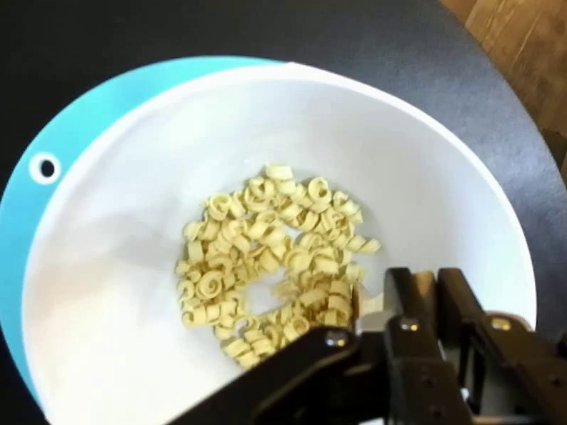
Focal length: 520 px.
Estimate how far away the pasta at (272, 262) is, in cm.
41.3
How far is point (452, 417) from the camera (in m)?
0.089
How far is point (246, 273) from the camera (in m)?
0.424
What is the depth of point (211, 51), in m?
0.414
